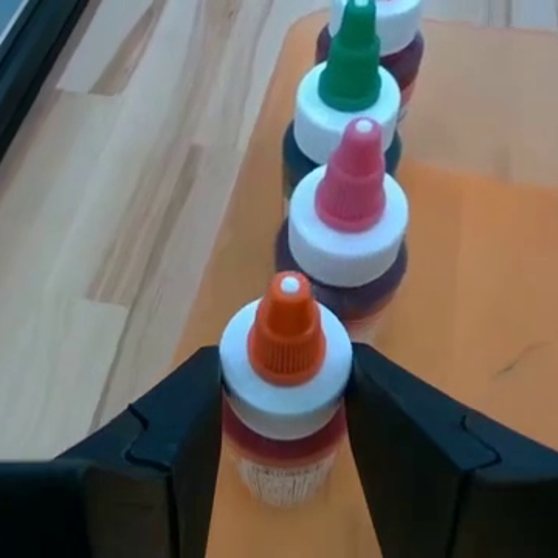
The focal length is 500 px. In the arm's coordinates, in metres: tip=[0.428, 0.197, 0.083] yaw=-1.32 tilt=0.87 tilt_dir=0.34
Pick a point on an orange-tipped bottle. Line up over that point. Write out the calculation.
Orange-tipped bottle: at (284, 380)
Going straight down, the gripper lands at: (288, 371)
Offset right in the picture ≈ -0.001 m
Offset up in the picture ≈ -0.007 m
Picture right, in the arm's axes = (cos(yaw), sin(yaw)) = (cos(-1.32), sin(-1.32)) = (0.248, -0.969)
Picture up, in the arm's axes = (-sin(yaw), cos(yaw)) = (0.969, 0.248)
Move = offset right · picture right + offset up · picture up = -0.001 · (0.248, -0.969) + (-0.007) · (0.969, 0.248) = (-0.007, -0.001) m
New position = tip + move = (0.428, 0.197) + (-0.007, -0.001) = (0.421, 0.196) m
Length of the move = √((-0.007)² + (-0.001)²) = 0.007 m
Lined up already (within 0.02 m)? 0.007 < 0.02, so yes
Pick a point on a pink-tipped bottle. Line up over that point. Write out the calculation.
Pink-tipped bottle: at (347, 219)
Going straight down, the gripper lands at: (288, 371)
Offset right in the picture ≈ 0.015 m
Offset up in the picture ≈ 0.034 m
Picture right, in the arm's axes = (cos(yaw), sin(yaw)) = (cos(-1.32), sin(-1.32)) = (0.248, -0.969)
Picture up, in the arm's axes = (-sin(yaw), cos(yaw)) = (0.969, 0.248)
Move = offset right · picture right + offset up · picture up = 0.015 · (0.248, -0.969) + 0.034 · (0.969, 0.248) = (0.037, -0.006) m
New position = tip + move = (0.428, 0.197) + (0.037, -0.006) = (0.465, 0.191) m
Length of the move = √(0.037² + (-0.006)²) = 0.037 m
Lined up already (within 0.02 m)? 0.037 ≥ 0.02, so no
